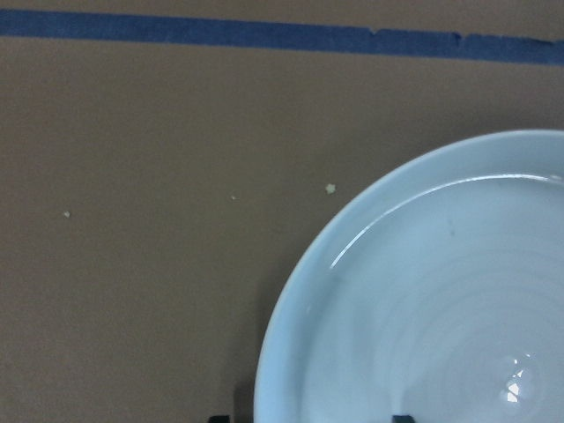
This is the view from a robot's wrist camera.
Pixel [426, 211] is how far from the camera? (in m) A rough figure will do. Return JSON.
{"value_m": 0.14}
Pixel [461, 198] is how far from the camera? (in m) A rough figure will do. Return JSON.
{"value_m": 0.14}
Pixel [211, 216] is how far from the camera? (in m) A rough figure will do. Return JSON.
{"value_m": 0.15}
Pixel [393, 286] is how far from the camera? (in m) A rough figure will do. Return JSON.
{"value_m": 0.15}
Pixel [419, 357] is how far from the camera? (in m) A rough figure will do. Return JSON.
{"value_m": 0.15}
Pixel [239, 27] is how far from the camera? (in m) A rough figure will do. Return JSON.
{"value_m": 0.15}
